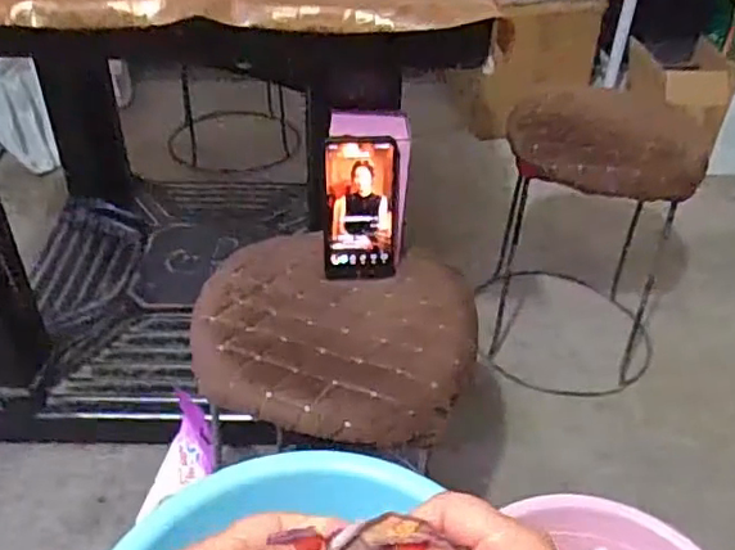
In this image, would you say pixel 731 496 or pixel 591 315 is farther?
pixel 591 315

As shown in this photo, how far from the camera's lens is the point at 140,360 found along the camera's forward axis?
1177 millimetres

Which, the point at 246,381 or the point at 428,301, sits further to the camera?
the point at 428,301

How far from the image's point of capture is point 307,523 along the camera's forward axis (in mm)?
323

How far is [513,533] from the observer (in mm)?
304

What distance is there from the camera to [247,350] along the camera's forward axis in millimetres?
697

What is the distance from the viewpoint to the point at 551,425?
1250 mm

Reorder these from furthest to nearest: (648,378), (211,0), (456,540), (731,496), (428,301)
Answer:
(648,378)
(731,496)
(428,301)
(211,0)
(456,540)

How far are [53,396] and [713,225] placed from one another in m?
1.492

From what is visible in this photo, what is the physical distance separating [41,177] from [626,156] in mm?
1395

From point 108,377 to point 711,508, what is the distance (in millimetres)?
952

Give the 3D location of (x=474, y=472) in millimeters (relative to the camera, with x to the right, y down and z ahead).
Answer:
(168, 309, 1132)

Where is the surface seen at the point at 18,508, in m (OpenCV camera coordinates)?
(-0.527, 0.352, 1.091)

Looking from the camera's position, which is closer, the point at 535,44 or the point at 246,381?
the point at 246,381

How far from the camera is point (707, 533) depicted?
1070mm

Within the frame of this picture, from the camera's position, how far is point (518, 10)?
6.210 ft

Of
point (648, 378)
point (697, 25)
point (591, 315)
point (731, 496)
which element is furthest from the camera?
point (697, 25)

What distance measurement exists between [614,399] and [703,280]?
0.397 metres

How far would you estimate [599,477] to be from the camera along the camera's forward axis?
3.859 ft

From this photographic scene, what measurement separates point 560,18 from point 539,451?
48.05 inches

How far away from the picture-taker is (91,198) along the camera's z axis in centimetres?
148.6

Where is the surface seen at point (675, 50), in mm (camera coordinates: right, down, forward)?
(837, -610, 1967)

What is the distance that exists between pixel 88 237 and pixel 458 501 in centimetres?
126.1
